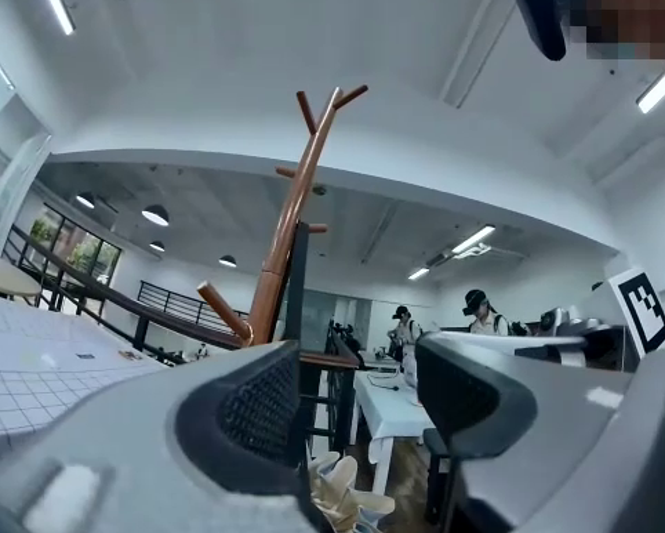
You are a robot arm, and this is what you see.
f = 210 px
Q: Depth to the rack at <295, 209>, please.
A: about 0.31 m
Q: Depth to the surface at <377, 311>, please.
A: about 5.49 m
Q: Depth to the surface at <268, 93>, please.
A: about 1.63 m
